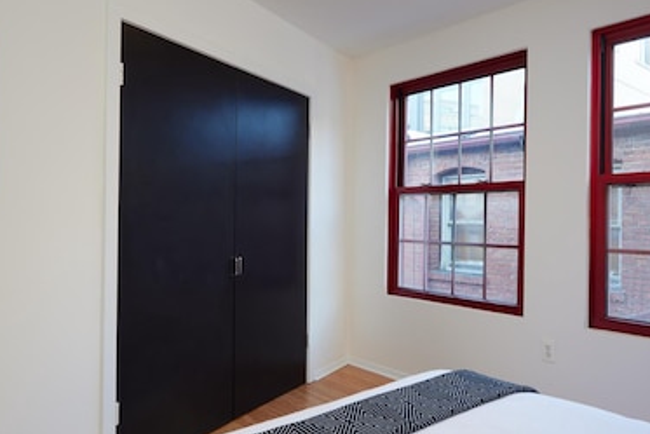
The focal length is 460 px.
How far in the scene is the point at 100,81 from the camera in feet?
7.03

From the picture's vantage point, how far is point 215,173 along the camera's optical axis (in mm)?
2657

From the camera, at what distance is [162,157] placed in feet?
7.84

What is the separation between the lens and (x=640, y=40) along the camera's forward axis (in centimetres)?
234

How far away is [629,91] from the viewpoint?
2.37 metres

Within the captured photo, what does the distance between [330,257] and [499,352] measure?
1449mm

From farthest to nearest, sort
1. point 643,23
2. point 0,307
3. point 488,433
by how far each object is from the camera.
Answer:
1. point 643,23
2. point 0,307
3. point 488,433

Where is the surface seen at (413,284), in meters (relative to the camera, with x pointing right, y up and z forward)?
(0.69, -0.52, 3.48)

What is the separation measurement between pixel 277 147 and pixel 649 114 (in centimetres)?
218

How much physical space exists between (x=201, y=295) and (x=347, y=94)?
6.77 ft

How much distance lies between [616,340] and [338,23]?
2.58m

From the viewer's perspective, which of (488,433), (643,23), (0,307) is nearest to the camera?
(488,433)

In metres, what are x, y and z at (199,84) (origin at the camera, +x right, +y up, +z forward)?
(-0.65, 0.70, 2.57)

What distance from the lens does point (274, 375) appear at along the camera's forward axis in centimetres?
315

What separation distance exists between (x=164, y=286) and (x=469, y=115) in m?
2.23

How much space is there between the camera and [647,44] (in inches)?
91.2

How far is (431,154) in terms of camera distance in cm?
339

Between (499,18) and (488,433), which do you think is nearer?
(488,433)

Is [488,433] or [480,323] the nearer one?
[488,433]

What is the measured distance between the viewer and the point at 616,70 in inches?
95.3

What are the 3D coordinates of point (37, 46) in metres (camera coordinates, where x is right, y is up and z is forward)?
(-1.10, 0.66, 1.95)

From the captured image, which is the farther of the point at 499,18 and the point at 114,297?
the point at 499,18

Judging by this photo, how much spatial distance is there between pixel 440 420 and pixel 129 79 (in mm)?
1969
